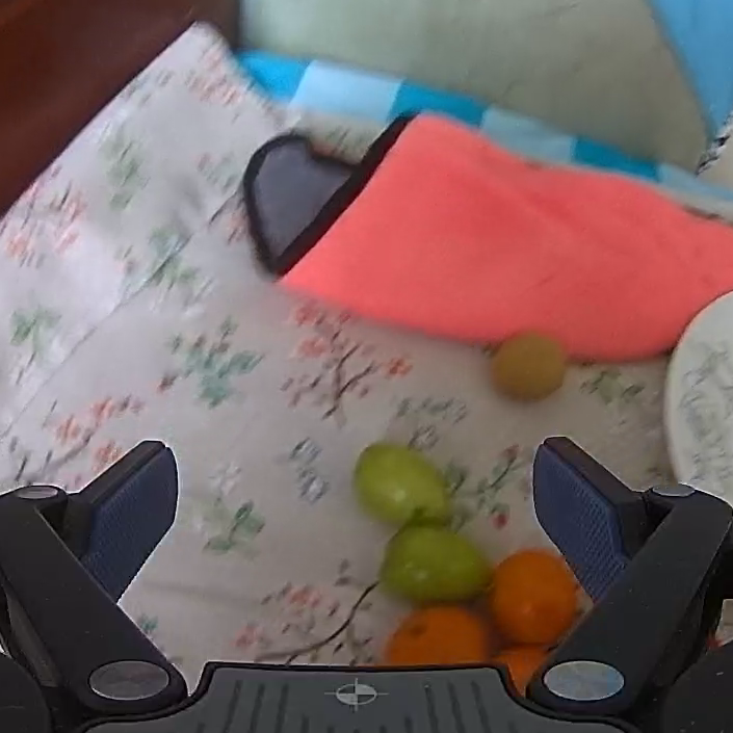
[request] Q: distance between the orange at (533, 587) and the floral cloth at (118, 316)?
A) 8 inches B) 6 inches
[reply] A)
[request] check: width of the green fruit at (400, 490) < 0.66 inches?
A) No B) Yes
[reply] A)
